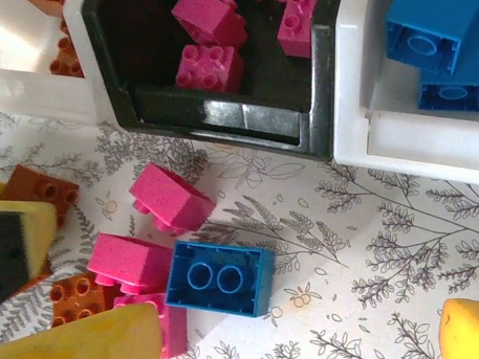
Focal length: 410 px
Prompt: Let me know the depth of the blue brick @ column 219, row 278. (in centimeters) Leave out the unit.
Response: 19.8

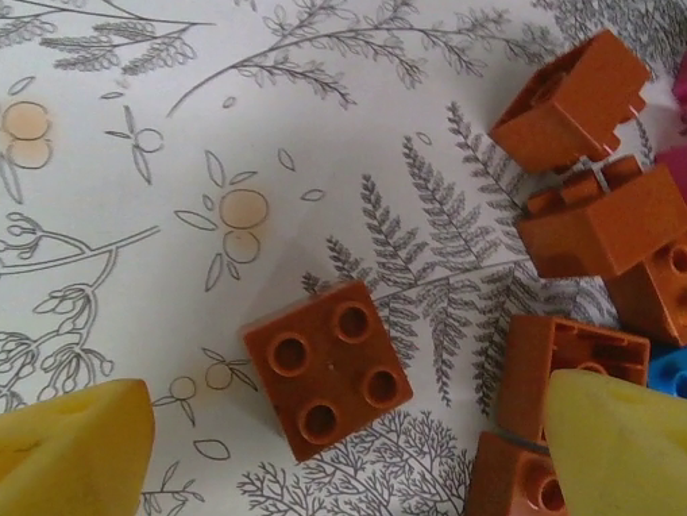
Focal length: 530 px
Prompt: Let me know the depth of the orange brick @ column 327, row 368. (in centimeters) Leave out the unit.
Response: 12.4

